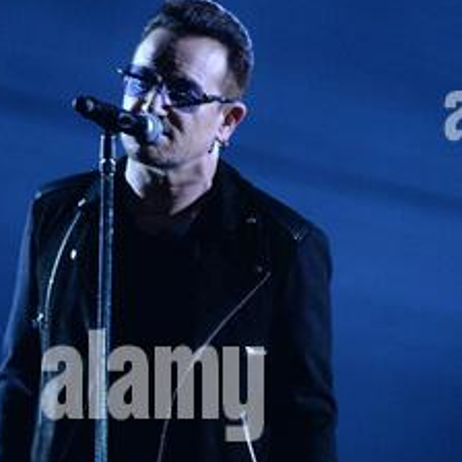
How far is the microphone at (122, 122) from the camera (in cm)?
560.6
